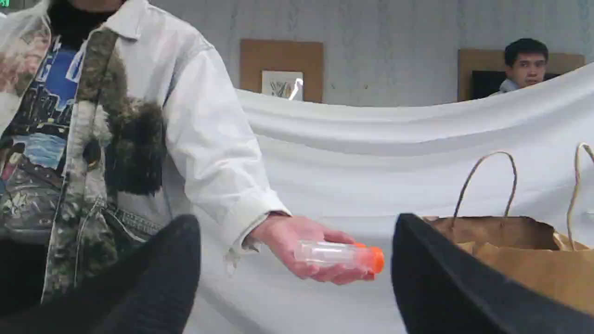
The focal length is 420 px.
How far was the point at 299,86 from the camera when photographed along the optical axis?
11.946 ft

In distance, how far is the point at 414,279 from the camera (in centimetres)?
10.2

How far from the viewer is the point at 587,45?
3.592 meters

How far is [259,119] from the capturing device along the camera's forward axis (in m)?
1.267

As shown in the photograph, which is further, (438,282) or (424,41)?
(424,41)

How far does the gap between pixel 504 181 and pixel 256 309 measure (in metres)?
0.850

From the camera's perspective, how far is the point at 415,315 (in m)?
0.102

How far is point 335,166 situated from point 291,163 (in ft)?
0.465

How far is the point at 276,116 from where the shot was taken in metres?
1.280

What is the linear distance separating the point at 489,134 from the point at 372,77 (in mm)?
2311

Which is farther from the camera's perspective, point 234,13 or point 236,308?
point 234,13

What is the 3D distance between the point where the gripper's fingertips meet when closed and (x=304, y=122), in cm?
117.2

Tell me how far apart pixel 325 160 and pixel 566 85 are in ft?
2.600

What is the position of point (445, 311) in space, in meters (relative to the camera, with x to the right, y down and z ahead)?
(0.031, 0.034, 0.085)

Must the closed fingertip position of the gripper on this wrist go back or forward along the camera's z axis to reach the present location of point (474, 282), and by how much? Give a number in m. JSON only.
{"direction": "back", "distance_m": 0.042}

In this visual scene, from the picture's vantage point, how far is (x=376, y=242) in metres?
1.289

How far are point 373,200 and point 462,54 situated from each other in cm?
272.7

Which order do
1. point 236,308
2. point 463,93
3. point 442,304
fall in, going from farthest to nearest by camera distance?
point 463,93 > point 236,308 > point 442,304

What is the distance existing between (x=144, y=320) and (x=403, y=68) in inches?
145.50

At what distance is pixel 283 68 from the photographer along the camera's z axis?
3634 millimetres

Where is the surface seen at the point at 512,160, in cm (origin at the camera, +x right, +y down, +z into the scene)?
(69.4, 5.5, 132.5)

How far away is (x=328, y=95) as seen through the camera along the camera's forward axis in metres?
3.610

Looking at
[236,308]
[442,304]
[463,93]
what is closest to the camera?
[442,304]

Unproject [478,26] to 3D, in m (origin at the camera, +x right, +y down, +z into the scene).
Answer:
(1.590, -0.989, 3.589)

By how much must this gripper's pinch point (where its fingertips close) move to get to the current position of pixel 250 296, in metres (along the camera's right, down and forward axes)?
(-0.115, 0.393, 1.035)

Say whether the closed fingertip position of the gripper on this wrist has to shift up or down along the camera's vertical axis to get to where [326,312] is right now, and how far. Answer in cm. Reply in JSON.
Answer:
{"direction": "down", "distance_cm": 45.1}
